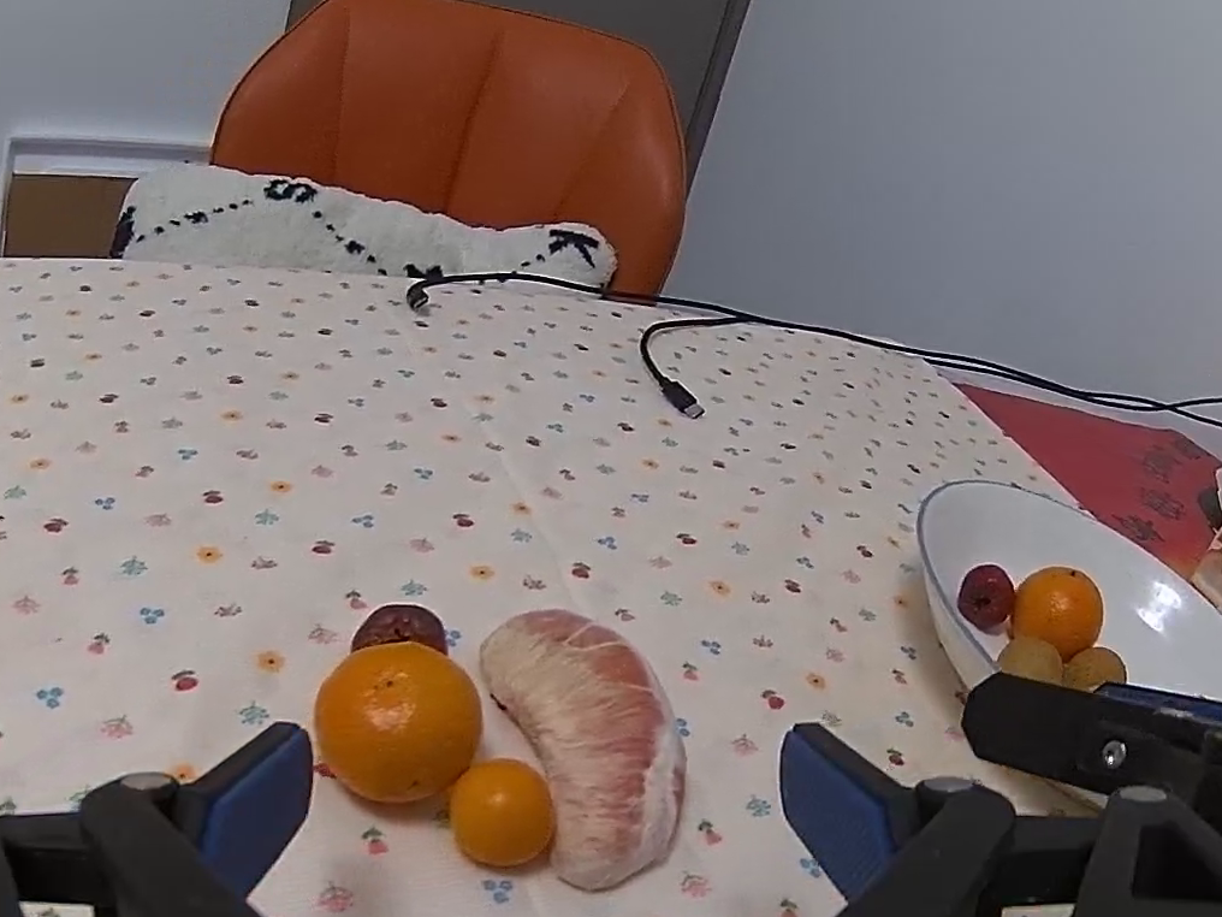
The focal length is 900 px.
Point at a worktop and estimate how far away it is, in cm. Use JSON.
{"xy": [79, 468], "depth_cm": 28.1}
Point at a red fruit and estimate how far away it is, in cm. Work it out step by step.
Pixel: (401, 625)
Edge pixels: (359, 627), (444, 629)
Apparent size = sqrt((444 - 359)^2 + (629 - 627)^2) = 85 px
Physical size ≈ 2.3 cm
Distance from the camera = focal length * physical size / apparent size = 900 * 2.3 / 85 = 24.4 cm
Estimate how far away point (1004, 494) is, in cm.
37.8
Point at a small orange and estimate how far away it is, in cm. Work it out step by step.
Pixel: (503, 811)
Edge pixels: (448, 814), (552, 814)
Apparent size = 552 - 448 = 104 px
Physical size ≈ 2.4 cm
Distance from the camera = focal length * physical size / apparent size = 900 * 2.4 / 104 = 20.8 cm
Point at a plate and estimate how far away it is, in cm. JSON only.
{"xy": [1150, 589], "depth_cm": 36.5}
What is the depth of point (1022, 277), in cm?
105.8
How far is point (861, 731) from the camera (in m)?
0.276
